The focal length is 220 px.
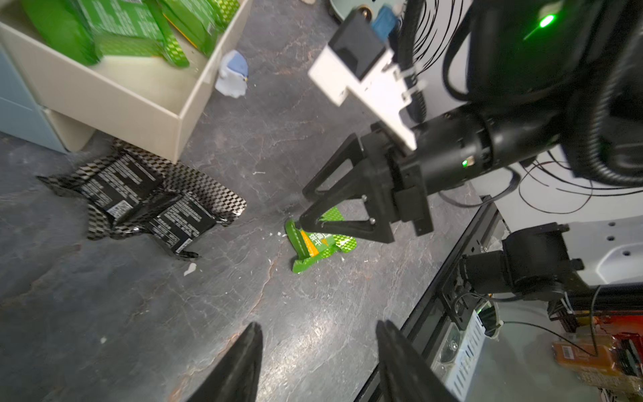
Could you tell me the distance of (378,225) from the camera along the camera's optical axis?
178 millimetres

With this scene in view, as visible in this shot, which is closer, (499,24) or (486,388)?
(499,24)

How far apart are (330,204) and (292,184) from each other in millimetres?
111

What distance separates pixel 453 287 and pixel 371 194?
0.995 ft

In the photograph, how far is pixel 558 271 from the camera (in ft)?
0.939

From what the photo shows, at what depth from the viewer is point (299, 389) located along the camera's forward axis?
207 millimetres

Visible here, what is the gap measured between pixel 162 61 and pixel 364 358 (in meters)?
0.330

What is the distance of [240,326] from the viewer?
200mm

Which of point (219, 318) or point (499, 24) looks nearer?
point (499, 24)

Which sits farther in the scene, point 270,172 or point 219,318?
point 270,172

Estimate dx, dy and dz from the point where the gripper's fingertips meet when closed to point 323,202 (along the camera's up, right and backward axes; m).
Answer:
(0.051, 0.003, -0.088)

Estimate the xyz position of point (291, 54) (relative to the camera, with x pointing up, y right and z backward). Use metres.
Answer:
(0.225, -0.046, -0.364)

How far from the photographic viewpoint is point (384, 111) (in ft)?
0.503

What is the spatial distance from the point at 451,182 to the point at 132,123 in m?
0.221

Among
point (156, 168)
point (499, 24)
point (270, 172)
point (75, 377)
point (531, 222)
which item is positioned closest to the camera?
point (499, 24)

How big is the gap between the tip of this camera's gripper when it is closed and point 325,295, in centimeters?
16.6

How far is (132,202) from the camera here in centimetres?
17.2

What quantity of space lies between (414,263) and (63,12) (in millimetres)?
425

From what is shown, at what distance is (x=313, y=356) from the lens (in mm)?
225

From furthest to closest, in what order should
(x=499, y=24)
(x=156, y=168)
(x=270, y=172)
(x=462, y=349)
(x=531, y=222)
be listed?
(x=531, y=222) → (x=462, y=349) → (x=270, y=172) → (x=156, y=168) → (x=499, y=24)

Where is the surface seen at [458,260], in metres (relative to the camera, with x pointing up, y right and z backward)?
(-0.096, 0.252, -0.407)

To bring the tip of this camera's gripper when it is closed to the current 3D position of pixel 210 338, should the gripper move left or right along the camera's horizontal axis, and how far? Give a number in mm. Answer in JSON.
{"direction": "left", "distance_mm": 89}

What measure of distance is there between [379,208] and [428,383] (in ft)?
0.382

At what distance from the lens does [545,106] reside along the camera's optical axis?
153mm

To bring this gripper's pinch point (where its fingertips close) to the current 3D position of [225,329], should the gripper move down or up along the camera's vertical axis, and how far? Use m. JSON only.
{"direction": "down", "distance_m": 0.051}

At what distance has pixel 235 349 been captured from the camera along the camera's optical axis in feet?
0.249

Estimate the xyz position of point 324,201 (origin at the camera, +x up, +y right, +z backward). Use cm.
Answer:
(0.1, 0.4, -18.2)
